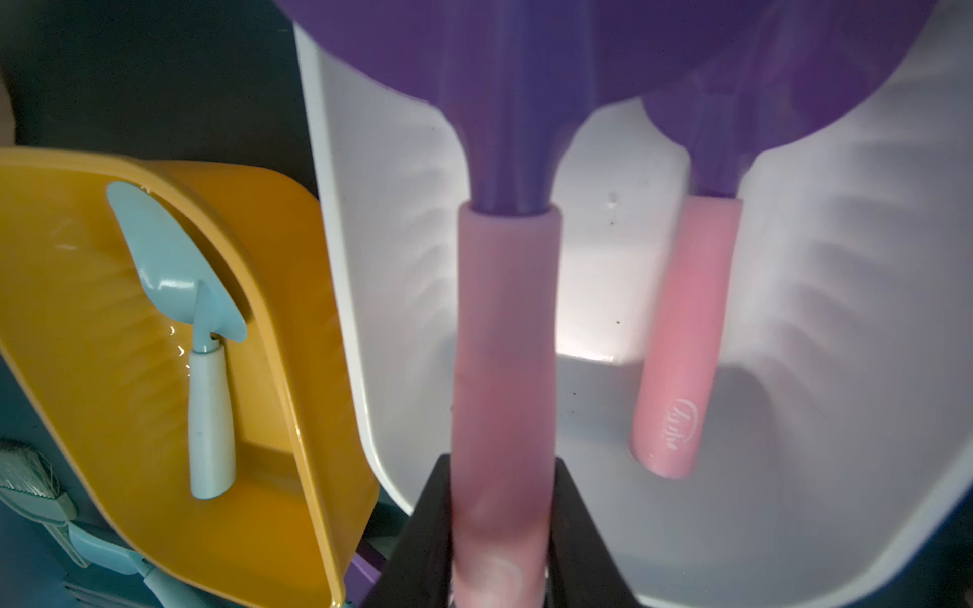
What's the depth of the pink handle located at (687, 328) in this frame (cm)? Return JSON. Answer: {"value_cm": 12.4}
Estimate the physical length of the pink handle located at (687, 328) from the picture. Answer in cm. Return JSON. Answer: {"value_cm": 10.1}
Next, the distance between the pink handle located at (687, 328) and the light blue shovel located at (184, 288). Answer in cm. Return JSON. Answer: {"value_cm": 25.8}
